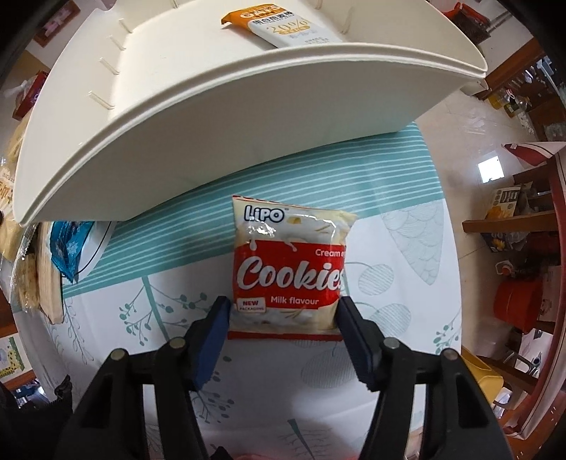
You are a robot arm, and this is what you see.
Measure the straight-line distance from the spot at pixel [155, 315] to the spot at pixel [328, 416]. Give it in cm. 14.7cm
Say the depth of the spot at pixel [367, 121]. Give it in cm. 9.7cm
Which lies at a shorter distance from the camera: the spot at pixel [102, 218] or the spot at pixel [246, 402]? the spot at pixel [102, 218]
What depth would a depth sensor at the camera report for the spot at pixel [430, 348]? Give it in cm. 12.4cm
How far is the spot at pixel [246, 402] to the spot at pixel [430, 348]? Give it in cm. 14.5cm
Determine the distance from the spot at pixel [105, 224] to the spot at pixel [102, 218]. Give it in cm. 3.5cm
